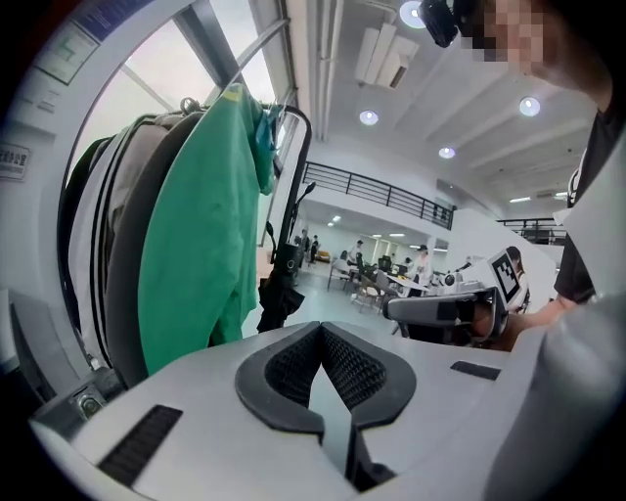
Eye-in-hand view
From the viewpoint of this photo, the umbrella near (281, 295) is 0.37 m away.
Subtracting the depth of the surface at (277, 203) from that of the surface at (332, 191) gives 1.30 m.
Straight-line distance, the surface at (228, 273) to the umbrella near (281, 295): 0.22 m.
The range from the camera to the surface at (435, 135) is 3.67 m.
